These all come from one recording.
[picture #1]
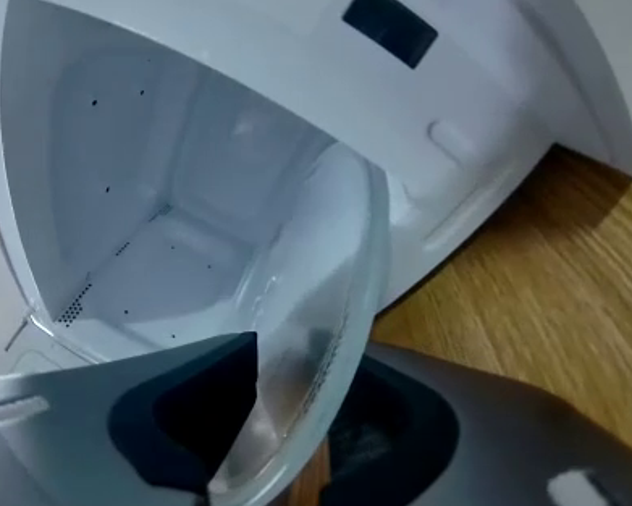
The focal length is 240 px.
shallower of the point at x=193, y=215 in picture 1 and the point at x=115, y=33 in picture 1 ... the point at x=115, y=33 in picture 1
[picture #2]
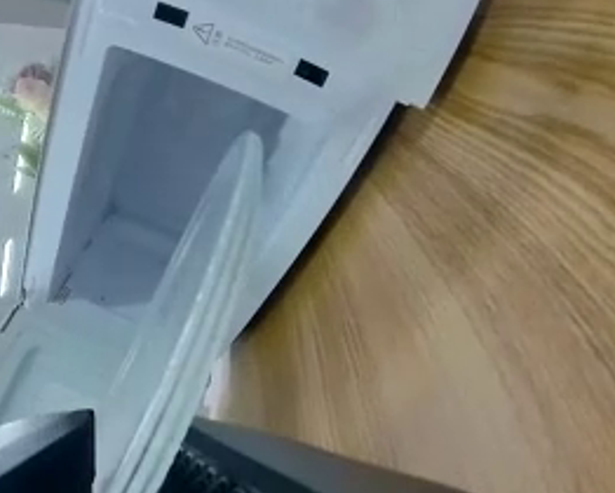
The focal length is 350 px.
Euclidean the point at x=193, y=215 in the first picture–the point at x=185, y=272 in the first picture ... 10 cm
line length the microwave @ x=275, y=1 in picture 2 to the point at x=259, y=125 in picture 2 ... 32 cm
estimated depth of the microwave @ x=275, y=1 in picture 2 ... 19 cm
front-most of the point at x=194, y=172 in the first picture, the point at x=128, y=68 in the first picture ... the point at x=128, y=68 in the first picture
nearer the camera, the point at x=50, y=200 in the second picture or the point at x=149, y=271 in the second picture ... the point at x=50, y=200 in the second picture
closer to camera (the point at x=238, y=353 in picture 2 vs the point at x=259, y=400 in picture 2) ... the point at x=259, y=400 in picture 2
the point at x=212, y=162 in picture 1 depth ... 32 cm
